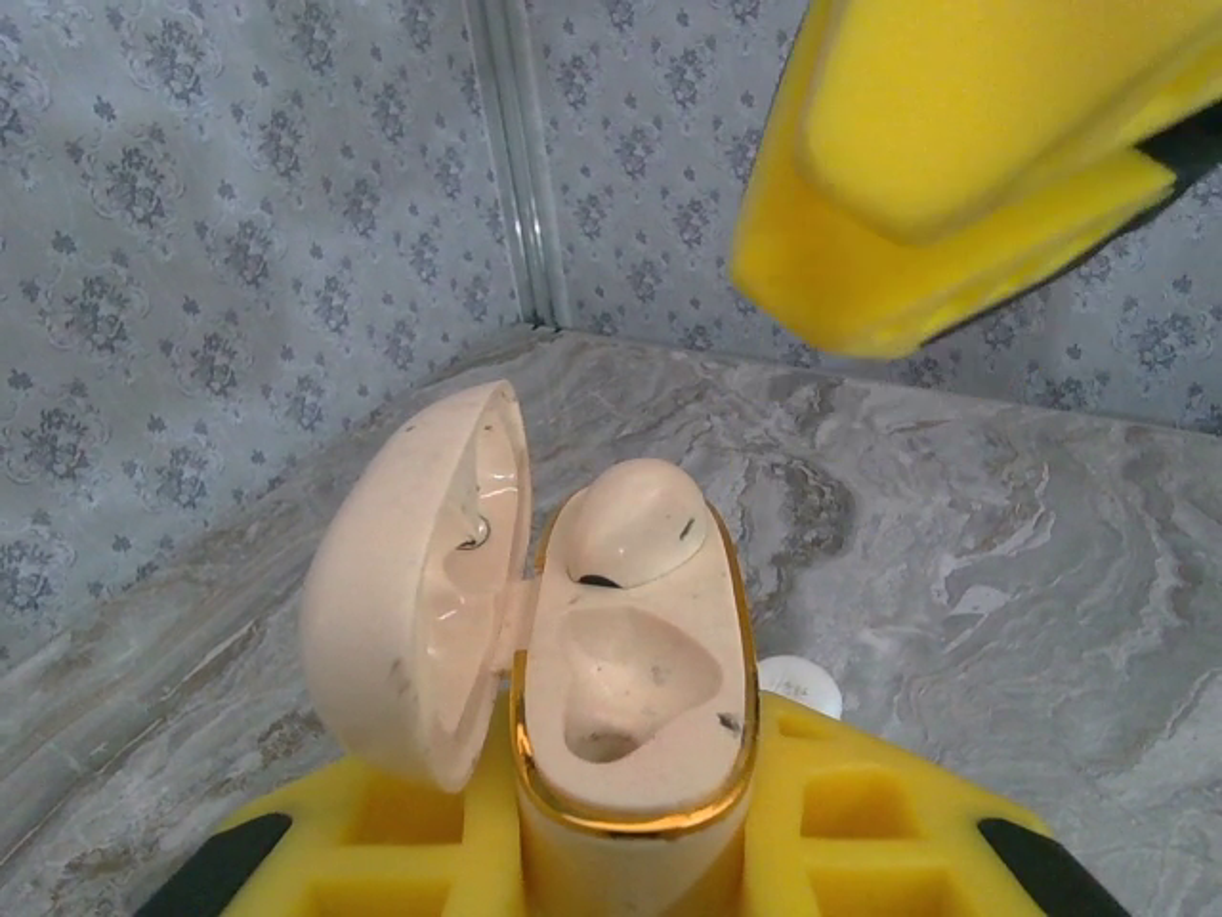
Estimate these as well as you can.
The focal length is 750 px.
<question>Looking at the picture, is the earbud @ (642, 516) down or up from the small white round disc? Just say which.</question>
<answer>up</answer>
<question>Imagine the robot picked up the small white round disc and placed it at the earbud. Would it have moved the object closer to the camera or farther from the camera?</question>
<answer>closer</answer>
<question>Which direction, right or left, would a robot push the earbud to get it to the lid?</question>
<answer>left</answer>
